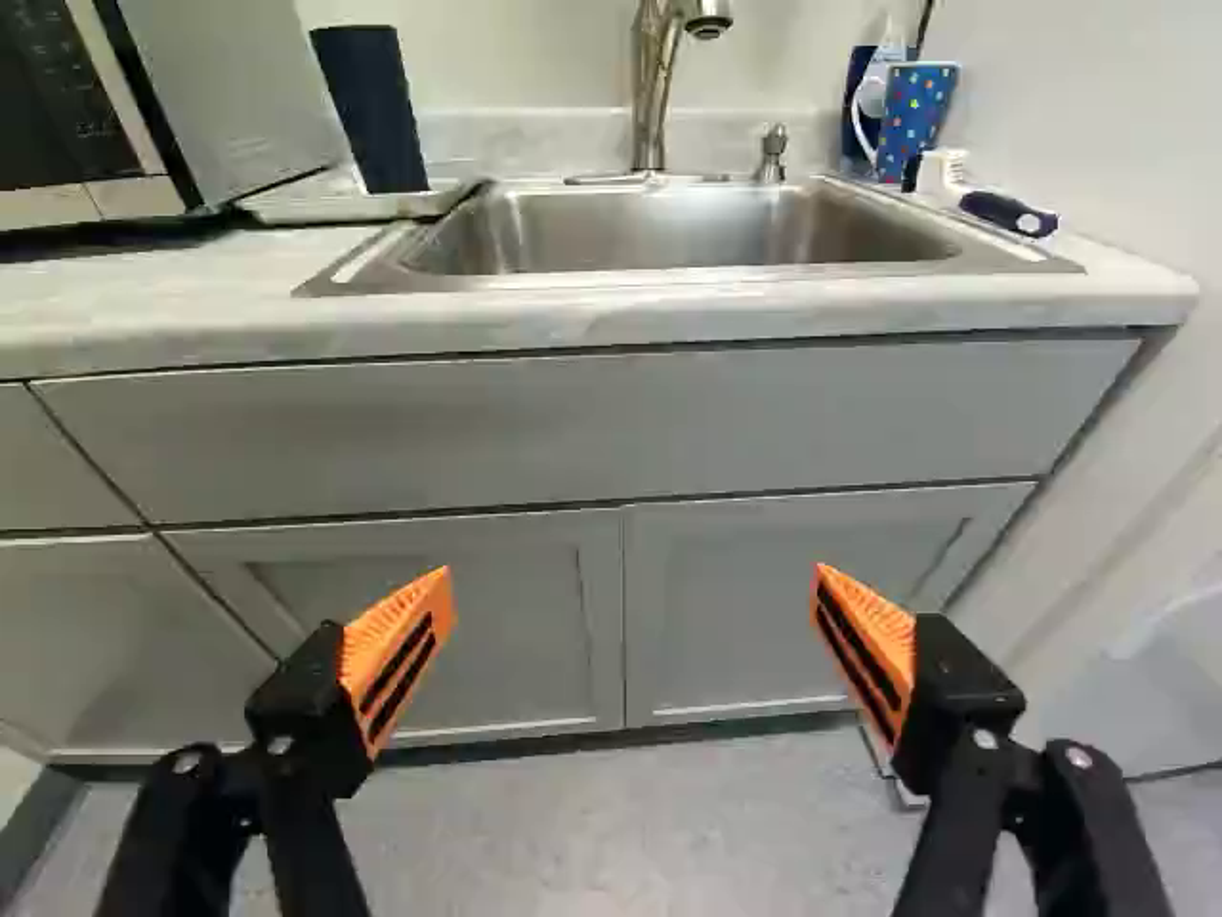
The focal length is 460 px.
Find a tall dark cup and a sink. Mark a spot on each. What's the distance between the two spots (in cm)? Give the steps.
Tall dark cup: pixel (371, 109), depth ≈ 48.3 cm
Sink: pixel (631, 235), depth ≈ 70.7 cm
Offset across the image ≈ 28.2 cm
Depth offset = 70.7 - 48.3 = 22.4 cm
Straight-line distance = √(offset across the image² + depth offset²) = √(28.2² + 22.4²) = 36.0 cm
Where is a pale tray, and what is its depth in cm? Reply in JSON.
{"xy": [289, 203], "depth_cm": 49.2}
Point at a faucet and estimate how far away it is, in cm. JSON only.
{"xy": [653, 86], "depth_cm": 60.3}
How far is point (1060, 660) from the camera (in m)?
0.482
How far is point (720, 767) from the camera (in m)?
0.803
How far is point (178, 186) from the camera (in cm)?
41.5
